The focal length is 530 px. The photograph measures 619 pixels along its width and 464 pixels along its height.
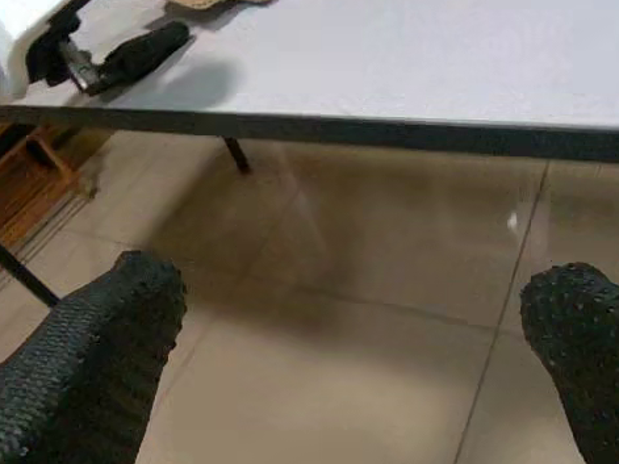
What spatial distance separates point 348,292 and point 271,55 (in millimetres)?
733

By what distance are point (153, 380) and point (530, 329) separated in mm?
67

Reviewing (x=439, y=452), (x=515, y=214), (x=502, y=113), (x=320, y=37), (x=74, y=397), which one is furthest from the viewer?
(x=515, y=214)

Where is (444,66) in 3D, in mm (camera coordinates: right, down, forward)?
(61, -75, 238)

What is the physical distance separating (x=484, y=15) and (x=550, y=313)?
0.212m

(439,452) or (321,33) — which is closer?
(321,33)

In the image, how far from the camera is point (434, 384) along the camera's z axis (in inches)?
32.65

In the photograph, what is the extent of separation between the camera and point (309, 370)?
90.7 centimetres

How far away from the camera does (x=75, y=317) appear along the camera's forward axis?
0.232 feet

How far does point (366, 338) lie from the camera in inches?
36.00

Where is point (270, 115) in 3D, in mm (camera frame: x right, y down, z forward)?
(-19, -57, 259)

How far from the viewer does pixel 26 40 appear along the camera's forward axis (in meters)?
0.238

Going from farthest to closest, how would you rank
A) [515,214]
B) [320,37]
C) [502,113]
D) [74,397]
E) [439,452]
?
[515,214], [439,452], [320,37], [502,113], [74,397]

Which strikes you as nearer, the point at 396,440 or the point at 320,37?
the point at 320,37

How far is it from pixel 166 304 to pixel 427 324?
2.785 feet

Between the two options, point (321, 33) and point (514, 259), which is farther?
point (514, 259)

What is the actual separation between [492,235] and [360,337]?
311 millimetres

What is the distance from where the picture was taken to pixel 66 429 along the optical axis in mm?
60

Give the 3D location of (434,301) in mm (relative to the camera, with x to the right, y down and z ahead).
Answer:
(217, 122, 922)

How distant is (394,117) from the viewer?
22.3cm

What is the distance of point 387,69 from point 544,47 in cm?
6.9

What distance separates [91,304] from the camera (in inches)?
2.91

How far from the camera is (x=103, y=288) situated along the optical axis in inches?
3.13
